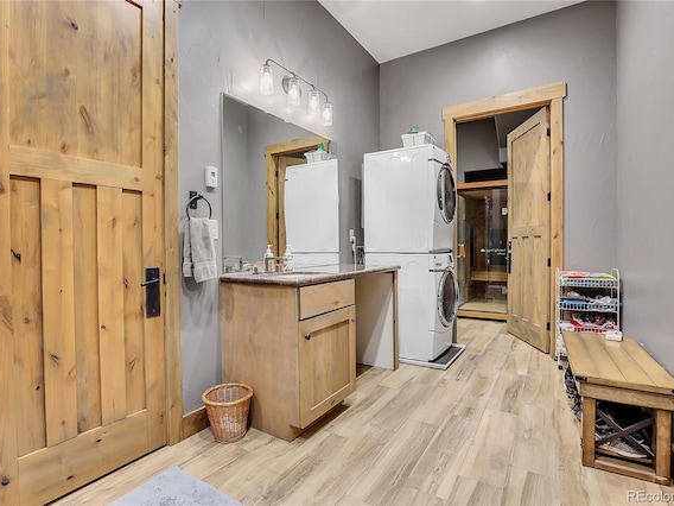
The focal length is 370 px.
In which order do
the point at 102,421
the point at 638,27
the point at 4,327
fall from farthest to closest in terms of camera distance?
the point at 638,27
the point at 102,421
the point at 4,327

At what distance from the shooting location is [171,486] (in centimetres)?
153

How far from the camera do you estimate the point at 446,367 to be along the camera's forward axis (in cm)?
307

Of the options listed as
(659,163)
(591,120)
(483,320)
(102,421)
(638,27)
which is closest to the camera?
(102,421)

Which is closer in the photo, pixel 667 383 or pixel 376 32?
pixel 667 383

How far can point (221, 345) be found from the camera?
2121mm

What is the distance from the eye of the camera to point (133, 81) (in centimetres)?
174

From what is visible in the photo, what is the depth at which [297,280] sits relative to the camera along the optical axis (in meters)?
1.83

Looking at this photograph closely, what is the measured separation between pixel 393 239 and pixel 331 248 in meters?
0.56

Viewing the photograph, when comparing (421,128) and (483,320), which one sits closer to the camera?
(421,128)

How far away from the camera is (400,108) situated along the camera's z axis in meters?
4.13

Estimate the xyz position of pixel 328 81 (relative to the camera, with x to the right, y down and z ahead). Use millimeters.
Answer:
(-84, -1532, 3268)

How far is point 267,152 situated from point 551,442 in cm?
238

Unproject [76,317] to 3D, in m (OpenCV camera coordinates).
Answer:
(-1.12, 0.28, 1.53)

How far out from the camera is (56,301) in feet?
4.82

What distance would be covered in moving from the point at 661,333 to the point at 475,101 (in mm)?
2663

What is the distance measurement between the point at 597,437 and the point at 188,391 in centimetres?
205

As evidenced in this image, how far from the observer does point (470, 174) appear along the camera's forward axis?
5.82m

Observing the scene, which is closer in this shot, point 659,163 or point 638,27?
point 659,163

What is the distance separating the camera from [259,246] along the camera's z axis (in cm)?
244

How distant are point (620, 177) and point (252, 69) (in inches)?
117

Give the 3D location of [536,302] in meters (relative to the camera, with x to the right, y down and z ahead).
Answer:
(1.95, 0.48, 3.65)

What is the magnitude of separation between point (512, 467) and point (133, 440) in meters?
1.78
